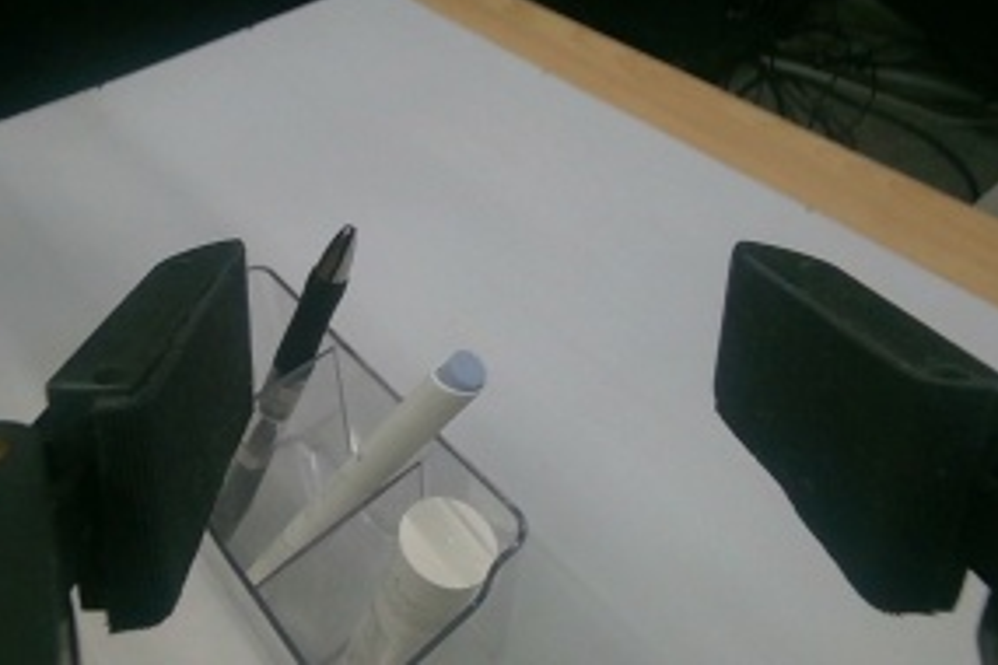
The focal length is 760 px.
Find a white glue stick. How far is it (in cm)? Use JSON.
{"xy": [446, 537], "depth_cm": 20.0}
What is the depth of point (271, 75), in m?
0.547
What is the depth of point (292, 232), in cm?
42.3
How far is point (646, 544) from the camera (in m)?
0.287
